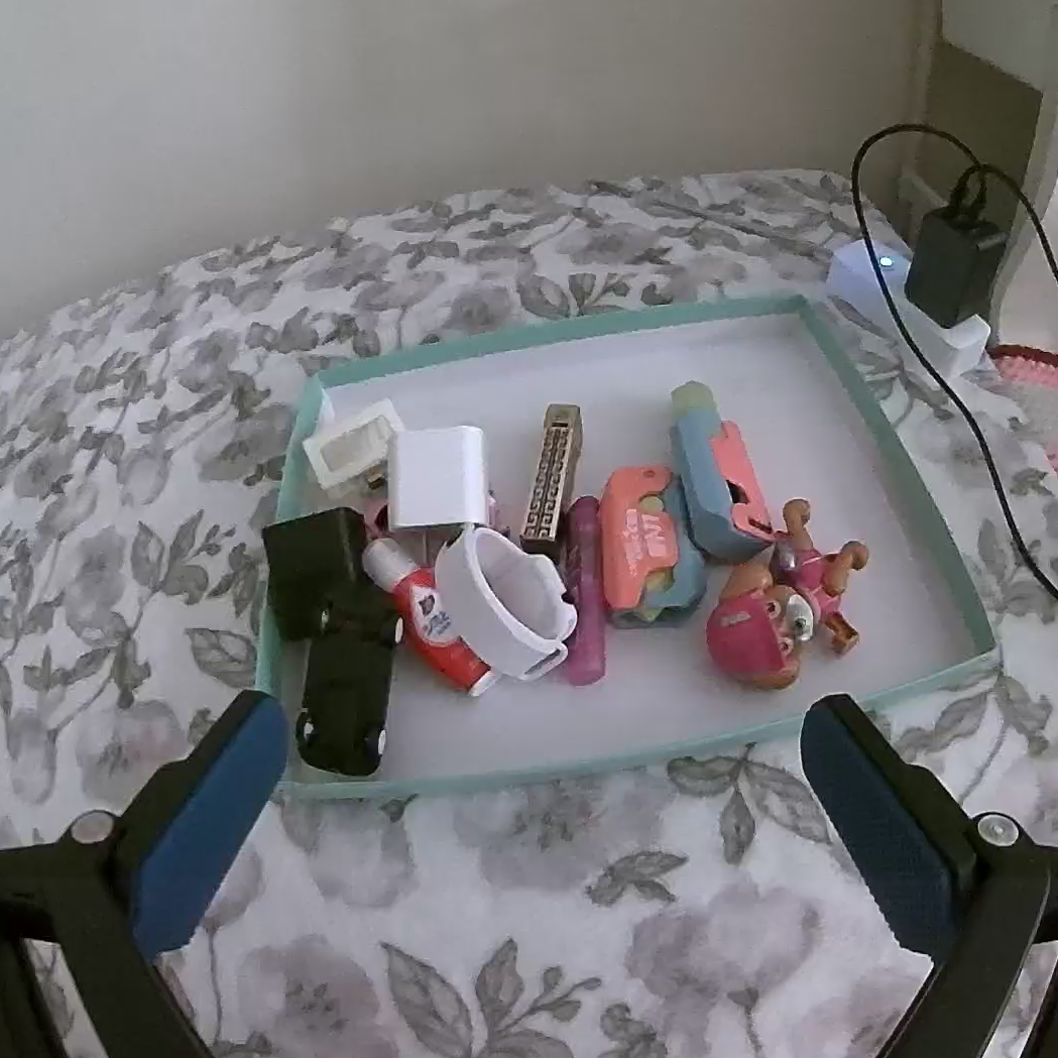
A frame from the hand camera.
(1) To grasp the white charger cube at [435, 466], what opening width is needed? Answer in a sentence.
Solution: Side to side, the width of the white charger cube at [435, 466] is about 4.2 cm.
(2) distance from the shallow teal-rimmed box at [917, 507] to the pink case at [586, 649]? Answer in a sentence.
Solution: A string stretched from the shallow teal-rimmed box at [917, 507] to the pink case at [586, 649] would measure 16.8 cm.
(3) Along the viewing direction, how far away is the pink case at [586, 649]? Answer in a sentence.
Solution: The distance between the lens and the pink case at [586, 649] is 23.5 cm.
